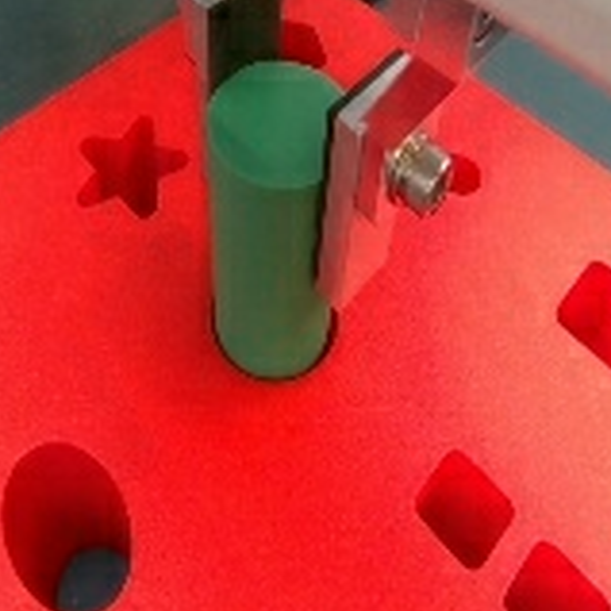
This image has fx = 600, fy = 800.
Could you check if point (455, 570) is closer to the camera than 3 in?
Nope.
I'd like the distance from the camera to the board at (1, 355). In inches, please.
6.1 in.
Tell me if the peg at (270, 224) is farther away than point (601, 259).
Nope.
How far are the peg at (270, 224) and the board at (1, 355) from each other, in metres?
0.084 m.
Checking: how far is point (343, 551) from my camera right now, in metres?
0.138 m.
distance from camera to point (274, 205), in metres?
0.123 m.
